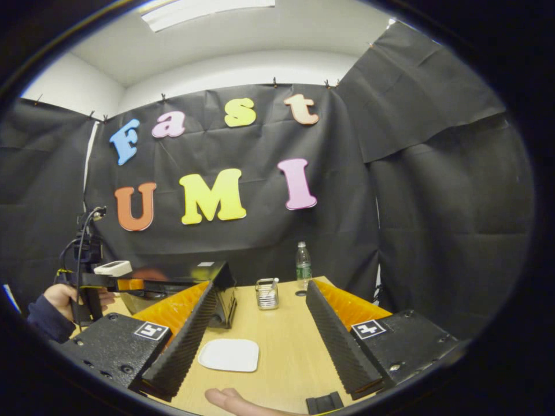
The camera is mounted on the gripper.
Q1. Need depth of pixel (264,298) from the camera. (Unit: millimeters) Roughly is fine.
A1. 558

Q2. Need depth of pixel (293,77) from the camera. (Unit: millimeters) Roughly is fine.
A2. 1130

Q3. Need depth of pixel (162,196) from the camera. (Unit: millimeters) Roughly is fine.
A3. 878

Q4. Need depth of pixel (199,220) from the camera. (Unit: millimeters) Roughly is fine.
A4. 900

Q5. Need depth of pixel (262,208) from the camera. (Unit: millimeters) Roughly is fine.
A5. 929

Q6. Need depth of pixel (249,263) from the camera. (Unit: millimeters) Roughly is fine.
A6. 874

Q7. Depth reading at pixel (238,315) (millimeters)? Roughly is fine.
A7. 494

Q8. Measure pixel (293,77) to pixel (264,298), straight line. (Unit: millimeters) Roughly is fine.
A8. 1640

